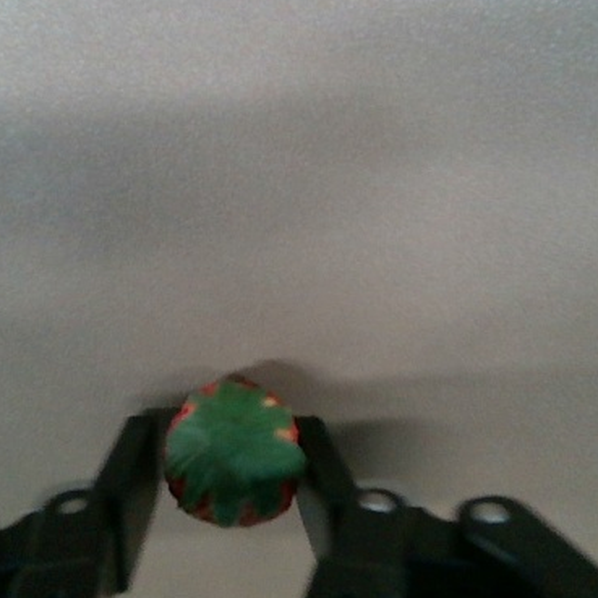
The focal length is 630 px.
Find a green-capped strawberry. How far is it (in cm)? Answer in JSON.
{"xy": [230, 451], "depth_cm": 13.1}
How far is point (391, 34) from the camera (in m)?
0.126
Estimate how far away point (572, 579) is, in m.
0.092
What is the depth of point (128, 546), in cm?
12.6
